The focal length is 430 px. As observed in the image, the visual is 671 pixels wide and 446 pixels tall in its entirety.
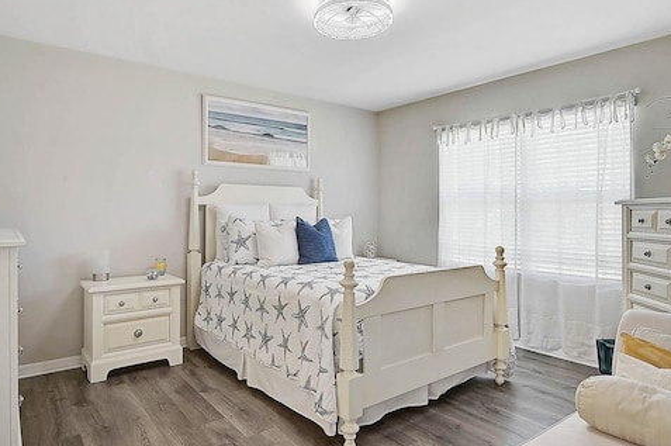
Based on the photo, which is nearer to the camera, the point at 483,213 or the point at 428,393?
the point at 428,393

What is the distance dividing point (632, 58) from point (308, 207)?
2.87m

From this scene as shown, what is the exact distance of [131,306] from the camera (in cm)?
312

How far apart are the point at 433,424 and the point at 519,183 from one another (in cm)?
233

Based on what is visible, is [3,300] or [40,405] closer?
[3,300]

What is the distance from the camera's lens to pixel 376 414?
235 cm

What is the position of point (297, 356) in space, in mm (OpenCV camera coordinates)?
(-218, 752, 2437)

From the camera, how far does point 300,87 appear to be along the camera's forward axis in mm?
4201

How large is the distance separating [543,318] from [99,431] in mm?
3352

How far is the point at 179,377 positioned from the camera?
3.08 m

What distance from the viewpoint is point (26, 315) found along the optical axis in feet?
9.89

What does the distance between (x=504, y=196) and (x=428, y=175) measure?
91 centimetres

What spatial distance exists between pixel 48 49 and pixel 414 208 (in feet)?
11.9

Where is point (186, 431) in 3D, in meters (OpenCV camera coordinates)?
(-0.81, 1.12, 2.31)

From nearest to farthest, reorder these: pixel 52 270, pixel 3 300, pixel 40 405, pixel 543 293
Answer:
pixel 3 300 < pixel 40 405 < pixel 52 270 < pixel 543 293

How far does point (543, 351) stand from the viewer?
12.2 ft

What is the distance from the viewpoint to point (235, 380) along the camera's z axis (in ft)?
10.0

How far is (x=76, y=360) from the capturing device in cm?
322

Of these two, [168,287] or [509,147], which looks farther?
[509,147]

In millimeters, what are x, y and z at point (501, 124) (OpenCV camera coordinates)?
(1497, -895, 3980)

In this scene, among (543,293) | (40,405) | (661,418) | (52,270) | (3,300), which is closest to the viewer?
(661,418)

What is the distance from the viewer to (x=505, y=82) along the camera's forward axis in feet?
13.0

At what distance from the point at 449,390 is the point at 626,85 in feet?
8.41
